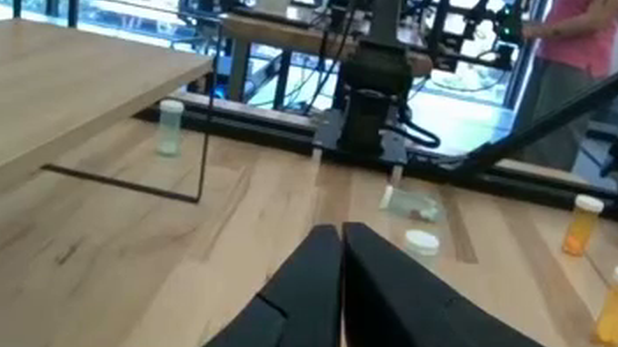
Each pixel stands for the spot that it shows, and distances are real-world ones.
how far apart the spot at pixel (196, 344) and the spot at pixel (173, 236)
about 14.4 cm
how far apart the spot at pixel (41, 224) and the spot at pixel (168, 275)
about 12.5 cm
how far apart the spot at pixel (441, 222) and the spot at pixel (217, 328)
about 33.2 cm
